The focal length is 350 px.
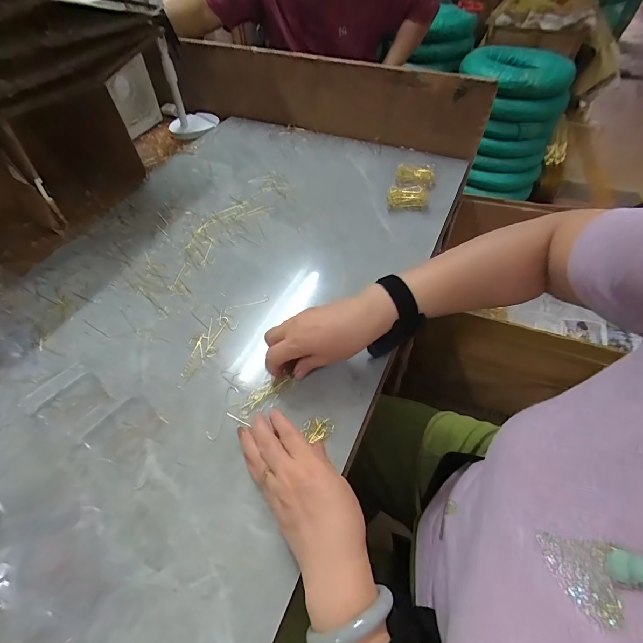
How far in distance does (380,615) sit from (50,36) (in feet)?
2.522

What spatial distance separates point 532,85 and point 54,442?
1848 millimetres

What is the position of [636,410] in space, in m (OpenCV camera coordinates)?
(0.189, 0.053, 0.208)

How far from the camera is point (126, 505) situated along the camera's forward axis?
331 millimetres

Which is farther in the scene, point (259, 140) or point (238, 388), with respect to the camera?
point (259, 140)

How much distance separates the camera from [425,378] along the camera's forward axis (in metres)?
0.744

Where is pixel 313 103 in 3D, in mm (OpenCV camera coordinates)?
(-20, -527, 833)

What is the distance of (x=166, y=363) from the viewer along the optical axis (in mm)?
435

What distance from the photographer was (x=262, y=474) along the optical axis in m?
0.323

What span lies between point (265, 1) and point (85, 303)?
1329 millimetres

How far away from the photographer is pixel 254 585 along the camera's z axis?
0.964 feet

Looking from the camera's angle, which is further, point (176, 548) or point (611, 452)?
point (176, 548)

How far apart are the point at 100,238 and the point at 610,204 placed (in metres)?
2.800

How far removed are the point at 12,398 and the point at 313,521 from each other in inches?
15.49

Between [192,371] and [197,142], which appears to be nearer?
[192,371]

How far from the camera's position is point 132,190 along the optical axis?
2.335 ft

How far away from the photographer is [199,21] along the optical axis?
1.130m

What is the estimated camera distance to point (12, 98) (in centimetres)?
44.8

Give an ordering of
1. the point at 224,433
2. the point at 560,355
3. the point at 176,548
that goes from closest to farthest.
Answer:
the point at 176,548 < the point at 224,433 < the point at 560,355

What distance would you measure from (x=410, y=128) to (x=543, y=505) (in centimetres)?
76.6

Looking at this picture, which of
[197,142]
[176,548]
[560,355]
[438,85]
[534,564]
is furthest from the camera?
[197,142]

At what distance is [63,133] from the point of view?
610 mm

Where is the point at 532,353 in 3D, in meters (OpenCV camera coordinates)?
(0.353, 0.053, 0.576)
